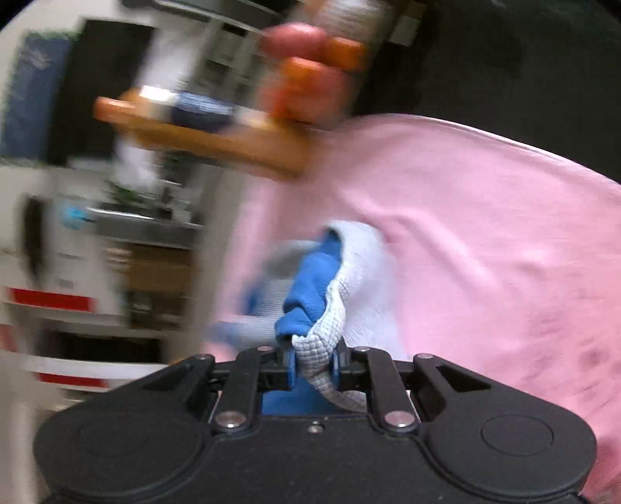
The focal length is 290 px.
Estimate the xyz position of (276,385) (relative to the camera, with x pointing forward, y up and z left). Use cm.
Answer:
(9.2, -4.0, 1.4)

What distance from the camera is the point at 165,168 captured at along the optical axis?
2.002 metres

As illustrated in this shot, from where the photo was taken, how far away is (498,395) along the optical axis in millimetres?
58

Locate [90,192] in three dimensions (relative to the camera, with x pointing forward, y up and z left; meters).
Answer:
(2.024, 0.713, 2.133)

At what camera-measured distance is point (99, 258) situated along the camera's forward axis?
230.7 centimetres

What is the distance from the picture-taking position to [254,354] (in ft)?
0.304

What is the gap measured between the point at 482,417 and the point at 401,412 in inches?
0.77

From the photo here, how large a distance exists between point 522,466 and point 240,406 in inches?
2.46

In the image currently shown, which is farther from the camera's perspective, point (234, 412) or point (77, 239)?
point (77, 239)

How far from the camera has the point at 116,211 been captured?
6.992 ft

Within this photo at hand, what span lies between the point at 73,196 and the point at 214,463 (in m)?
3.120

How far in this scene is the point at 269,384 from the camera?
0.091 metres

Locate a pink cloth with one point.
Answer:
[485,233]

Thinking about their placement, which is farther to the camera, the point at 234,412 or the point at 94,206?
the point at 94,206

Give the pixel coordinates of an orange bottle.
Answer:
(201, 135)

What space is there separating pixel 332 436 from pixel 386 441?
0.011m

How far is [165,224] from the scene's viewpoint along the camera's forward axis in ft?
7.317

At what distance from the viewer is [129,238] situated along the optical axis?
6.809ft
